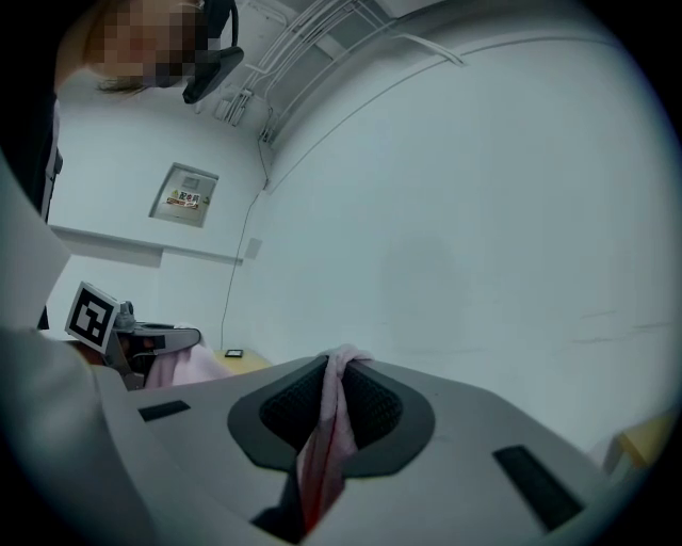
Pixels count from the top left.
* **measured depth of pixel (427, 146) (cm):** 39
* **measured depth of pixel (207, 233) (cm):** 105
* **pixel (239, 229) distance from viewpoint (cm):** 123
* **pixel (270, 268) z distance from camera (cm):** 104
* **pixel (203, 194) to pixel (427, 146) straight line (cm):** 159
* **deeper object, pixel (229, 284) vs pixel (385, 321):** pixel (229, 284)
